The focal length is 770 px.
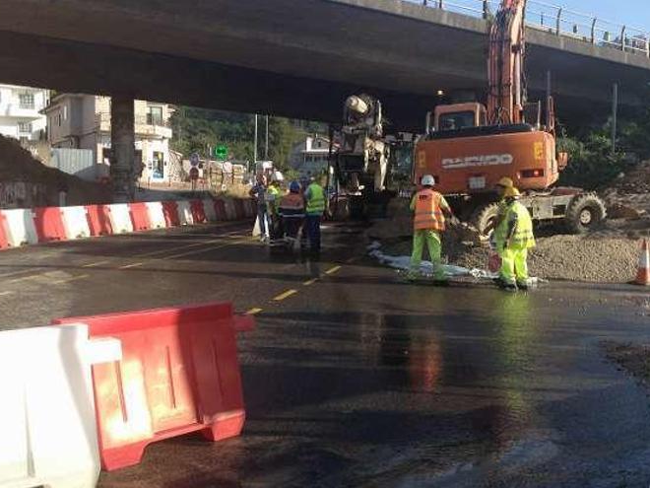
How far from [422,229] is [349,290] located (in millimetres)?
1668

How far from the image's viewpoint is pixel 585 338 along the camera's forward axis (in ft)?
28.9

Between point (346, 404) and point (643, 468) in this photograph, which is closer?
point (643, 468)

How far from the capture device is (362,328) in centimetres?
934

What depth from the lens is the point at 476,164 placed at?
16258mm

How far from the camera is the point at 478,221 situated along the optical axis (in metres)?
16.3

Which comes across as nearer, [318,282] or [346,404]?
[346,404]

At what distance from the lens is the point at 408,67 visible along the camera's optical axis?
1269 inches

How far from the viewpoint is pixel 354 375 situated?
7.12m

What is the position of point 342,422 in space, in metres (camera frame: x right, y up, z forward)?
(0.13, -1.33, 5.75)

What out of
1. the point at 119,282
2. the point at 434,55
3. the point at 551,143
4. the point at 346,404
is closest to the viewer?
the point at 346,404

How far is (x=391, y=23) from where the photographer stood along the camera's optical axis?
28820 millimetres

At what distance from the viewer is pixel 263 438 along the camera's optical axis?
540cm

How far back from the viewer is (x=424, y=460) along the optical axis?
495cm

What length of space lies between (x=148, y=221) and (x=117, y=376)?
23212 mm

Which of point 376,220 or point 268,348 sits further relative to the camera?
point 376,220

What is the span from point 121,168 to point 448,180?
1058 inches

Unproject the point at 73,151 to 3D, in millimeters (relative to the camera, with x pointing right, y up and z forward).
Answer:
(-18592, 6843, 57561)

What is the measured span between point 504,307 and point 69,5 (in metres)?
19.4

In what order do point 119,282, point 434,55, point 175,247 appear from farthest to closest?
point 434,55
point 175,247
point 119,282

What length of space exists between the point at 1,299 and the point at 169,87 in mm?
26568

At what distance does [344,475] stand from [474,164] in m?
12.4

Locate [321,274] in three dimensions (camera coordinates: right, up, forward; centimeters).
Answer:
(-6, -58, 1464)
